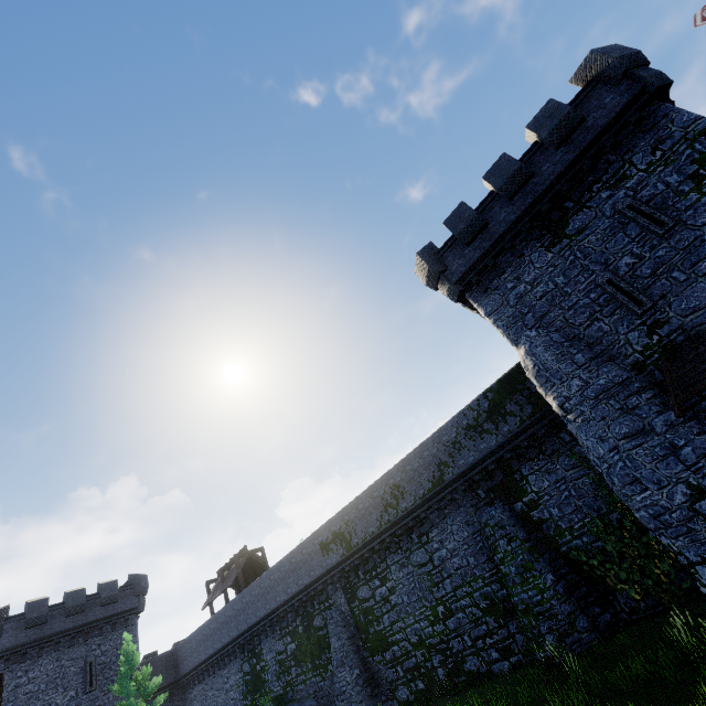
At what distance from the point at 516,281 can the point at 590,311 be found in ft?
10.5

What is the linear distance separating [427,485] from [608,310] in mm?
12328

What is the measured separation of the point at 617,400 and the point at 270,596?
27109mm

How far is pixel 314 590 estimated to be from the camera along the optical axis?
2438 cm

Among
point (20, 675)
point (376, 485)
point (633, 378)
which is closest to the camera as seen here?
point (633, 378)

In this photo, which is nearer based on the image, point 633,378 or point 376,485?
point 633,378

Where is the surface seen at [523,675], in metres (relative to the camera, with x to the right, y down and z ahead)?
(6.73, 12.75, 13.95)

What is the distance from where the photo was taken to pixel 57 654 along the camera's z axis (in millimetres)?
28672

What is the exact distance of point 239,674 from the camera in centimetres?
2850

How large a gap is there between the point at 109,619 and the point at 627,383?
4343 cm

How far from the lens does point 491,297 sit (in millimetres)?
16234

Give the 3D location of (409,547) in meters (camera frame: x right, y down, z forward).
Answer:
(3.27, 11.19, 20.30)

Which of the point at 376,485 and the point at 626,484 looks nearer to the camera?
the point at 626,484

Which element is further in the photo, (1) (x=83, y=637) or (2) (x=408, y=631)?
(1) (x=83, y=637)

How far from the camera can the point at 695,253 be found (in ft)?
38.5

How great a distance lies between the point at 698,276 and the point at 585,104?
27.4ft

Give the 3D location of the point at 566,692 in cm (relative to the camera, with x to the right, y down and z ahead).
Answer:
(624, 991, 1031)

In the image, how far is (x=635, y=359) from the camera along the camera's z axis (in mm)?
12328

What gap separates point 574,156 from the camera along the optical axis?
14297 millimetres

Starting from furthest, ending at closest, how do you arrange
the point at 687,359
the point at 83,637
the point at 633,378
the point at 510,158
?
the point at 83,637
the point at 510,158
the point at 633,378
the point at 687,359

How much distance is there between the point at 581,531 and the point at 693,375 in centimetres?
817

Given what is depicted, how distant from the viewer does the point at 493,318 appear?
52.6 feet

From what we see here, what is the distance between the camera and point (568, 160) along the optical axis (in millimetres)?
14469
